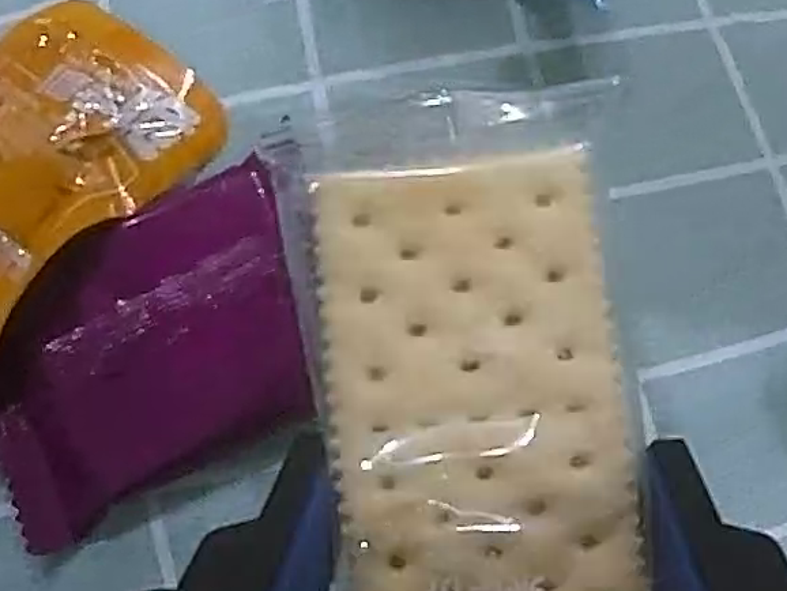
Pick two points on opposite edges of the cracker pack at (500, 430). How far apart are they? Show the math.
Physical size ≈ 3.7 cm
Opposite edges: (331, 456), (632, 410)
Apparent size = √((632 - 331)² + (456 - 410)²) = 304 px
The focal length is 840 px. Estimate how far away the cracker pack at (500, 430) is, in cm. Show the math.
Depth = focal length · physical size / apparent size = 840 · 3.7 / 304 = 10.2 cm
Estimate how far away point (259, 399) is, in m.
0.122
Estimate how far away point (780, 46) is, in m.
0.167
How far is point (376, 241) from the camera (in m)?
0.105
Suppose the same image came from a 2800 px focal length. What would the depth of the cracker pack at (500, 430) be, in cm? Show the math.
Depth = focal length · physical size / apparent size = 2800 · 3.7 / 304 = 34.1 cm
